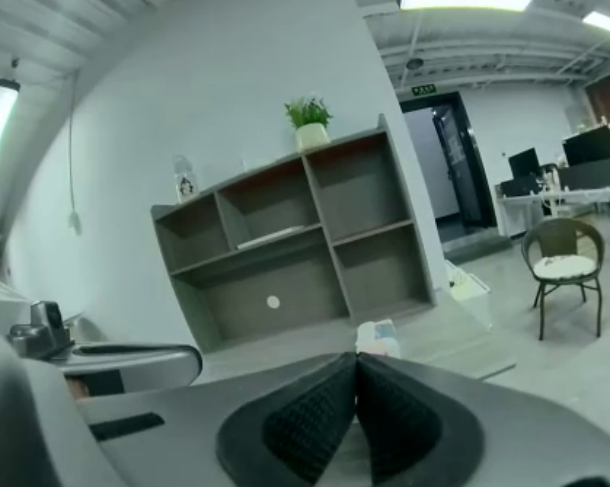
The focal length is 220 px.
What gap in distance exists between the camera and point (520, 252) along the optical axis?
2.01 m

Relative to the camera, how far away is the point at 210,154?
825mm

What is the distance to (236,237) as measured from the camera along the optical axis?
0.73 m

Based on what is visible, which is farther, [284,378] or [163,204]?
[163,204]

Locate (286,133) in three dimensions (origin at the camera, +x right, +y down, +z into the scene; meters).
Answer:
(-0.077, -0.388, 0.742)

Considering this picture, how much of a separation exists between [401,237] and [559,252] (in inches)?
53.59

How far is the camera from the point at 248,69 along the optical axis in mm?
753

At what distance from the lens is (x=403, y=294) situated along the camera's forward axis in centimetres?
68.7

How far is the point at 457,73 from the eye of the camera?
2.21 metres

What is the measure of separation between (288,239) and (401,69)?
279.5 cm

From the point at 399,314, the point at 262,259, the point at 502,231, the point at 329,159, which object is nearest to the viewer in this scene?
the point at 399,314

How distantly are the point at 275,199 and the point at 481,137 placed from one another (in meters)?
3.53

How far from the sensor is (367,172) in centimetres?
68.2

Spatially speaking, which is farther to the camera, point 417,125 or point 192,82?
point 417,125

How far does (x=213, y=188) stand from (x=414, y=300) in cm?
75.1

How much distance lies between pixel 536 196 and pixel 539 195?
0.05 metres

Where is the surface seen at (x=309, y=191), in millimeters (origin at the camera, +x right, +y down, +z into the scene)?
(12, -178, 741)

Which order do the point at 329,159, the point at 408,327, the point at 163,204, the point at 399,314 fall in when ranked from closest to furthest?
the point at 408,327
the point at 399,314
the point at 329,159
the point at 163,204

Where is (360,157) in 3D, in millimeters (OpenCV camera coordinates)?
(174, -287, 682)

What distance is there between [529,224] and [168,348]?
423.3cm

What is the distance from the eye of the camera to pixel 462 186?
303.1cm

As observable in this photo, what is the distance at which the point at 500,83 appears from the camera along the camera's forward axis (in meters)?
2.20

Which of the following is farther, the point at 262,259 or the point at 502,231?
the point at 502,231
